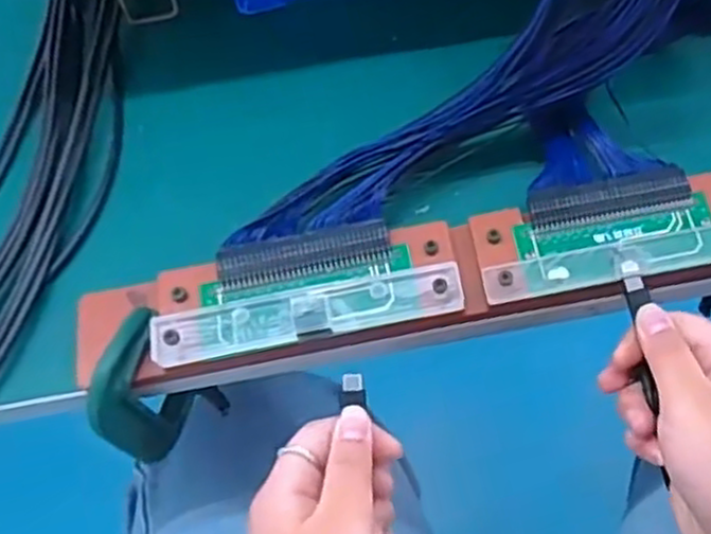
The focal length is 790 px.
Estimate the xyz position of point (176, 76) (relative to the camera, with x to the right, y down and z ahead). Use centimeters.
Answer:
(-10.2, -11.3, 48.7)

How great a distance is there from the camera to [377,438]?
0.354m

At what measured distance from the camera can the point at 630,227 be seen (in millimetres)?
370

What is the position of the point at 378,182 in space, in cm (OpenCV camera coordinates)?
(1.3, -4.2, 39.2)

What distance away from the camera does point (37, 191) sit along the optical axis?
44.3cm

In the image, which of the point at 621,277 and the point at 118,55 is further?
the point at 118,55

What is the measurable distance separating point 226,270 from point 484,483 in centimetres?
73.8

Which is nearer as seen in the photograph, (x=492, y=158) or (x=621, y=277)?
(x=621, y=277)

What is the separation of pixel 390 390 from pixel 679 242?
0.712m

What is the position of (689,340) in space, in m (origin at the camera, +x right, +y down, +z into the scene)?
(0.151, 0.034, 0.336)

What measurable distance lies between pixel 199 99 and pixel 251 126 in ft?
0.121

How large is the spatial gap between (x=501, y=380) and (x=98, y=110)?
70.4 centimetres

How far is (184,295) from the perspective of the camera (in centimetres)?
38.8

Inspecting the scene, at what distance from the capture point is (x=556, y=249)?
1.220ft

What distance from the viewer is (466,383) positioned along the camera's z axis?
104.2 cm

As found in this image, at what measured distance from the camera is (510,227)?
1.245 ft

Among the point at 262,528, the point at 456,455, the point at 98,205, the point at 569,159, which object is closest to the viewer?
the point at 262,528

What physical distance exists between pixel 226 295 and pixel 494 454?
731mm

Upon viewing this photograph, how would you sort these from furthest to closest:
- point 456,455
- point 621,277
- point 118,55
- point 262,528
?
1. point 456,455
2. point 118,55
3. point 621,277
4. point 262,528

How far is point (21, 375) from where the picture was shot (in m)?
0.411

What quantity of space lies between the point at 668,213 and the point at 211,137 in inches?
9.93

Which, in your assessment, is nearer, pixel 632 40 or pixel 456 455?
pixel 632 40

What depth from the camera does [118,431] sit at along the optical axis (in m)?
0.387
